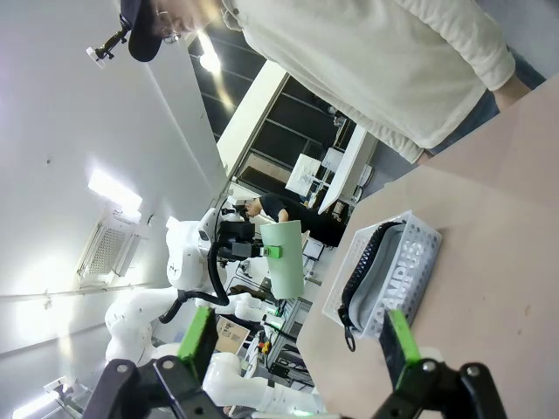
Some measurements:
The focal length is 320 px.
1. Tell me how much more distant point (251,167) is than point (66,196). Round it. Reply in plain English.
Depth difference is 10 feet.
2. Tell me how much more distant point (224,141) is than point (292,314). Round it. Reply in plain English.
Depth difference is 9 feet.
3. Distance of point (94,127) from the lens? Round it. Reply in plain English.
8 feet.
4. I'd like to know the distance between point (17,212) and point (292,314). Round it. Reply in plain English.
Close to 8 feet.
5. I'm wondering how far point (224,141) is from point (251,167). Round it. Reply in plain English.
2 feet or so.
